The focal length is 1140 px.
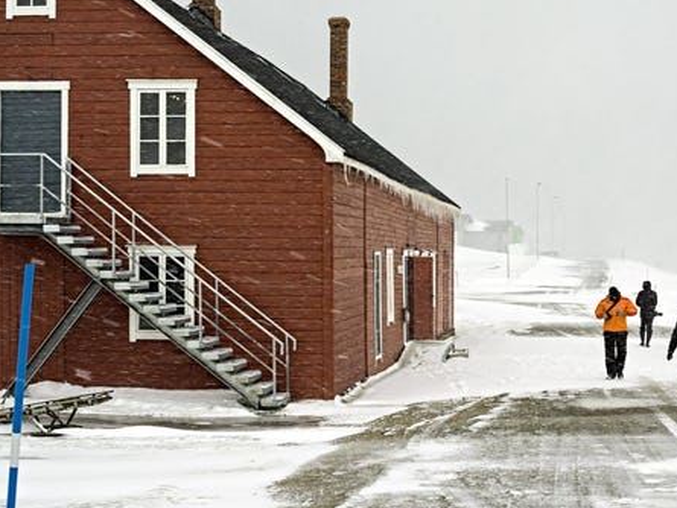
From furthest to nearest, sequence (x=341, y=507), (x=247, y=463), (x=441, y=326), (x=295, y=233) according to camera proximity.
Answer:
(x=441, y=326)
(x=295, y=233)
(x=247, y=463)
(x=341, y=507)

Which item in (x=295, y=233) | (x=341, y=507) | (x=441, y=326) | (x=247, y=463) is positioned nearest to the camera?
(x=341, y=507)

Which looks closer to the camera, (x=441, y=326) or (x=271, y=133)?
(x=271, y=133)

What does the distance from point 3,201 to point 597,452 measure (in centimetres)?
1278

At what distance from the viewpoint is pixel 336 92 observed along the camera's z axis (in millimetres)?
34594

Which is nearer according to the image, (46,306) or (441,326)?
(46,306)

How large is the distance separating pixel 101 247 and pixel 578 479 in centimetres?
1182

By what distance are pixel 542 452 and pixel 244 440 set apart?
14.6 ft

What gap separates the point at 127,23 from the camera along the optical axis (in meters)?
21.7

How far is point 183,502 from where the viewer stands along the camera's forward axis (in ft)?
38.6

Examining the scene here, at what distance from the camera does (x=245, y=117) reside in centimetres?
2128

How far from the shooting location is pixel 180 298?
848 inches

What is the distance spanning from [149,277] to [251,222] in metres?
2.07

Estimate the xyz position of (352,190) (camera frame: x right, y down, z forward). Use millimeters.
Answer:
(303, -1231, 22599)

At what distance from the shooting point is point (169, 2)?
81.7ft

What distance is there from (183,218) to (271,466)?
8277mm

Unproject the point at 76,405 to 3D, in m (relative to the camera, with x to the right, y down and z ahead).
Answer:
(-3.87, 2.29, 18.50)

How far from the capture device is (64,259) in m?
21.9

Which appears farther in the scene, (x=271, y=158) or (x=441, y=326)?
(x=441, y=326)

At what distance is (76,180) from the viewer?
865 inches

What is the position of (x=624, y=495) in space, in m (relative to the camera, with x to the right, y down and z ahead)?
(2.89, 2.46, 11.36)

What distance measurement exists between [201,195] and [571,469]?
1044 cm

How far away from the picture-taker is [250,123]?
21.2 meters
